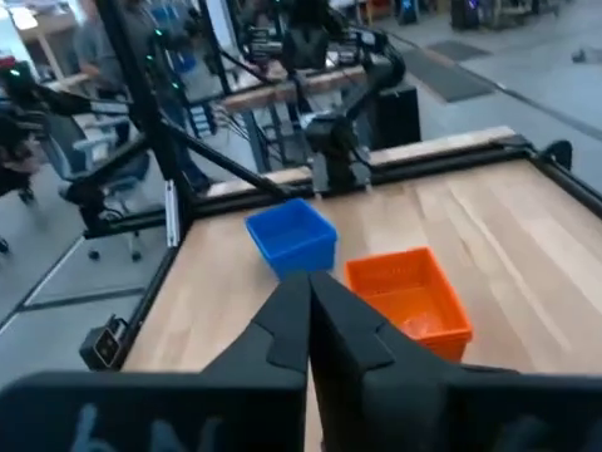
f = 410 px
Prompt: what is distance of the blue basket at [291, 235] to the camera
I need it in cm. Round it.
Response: 78

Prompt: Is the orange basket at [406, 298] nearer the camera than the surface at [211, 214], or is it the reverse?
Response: orange basket at [406, 298]

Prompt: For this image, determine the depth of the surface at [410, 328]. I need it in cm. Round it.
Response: 51

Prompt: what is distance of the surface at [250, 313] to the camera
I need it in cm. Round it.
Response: 63

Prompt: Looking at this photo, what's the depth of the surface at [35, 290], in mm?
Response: 2798

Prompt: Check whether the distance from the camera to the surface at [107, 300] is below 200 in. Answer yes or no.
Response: yes

